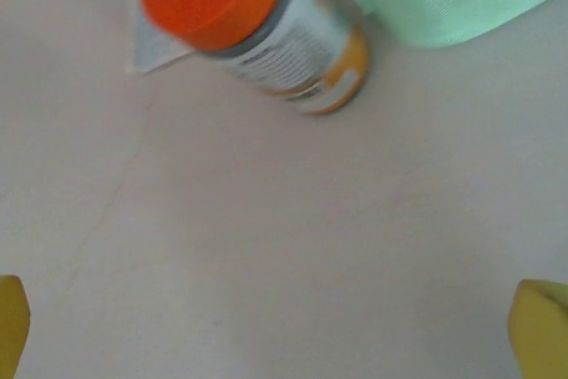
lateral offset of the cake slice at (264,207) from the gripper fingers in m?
Not in frame.
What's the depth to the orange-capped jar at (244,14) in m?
Around 0.162 m.
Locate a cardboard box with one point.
No cardboard box visible.
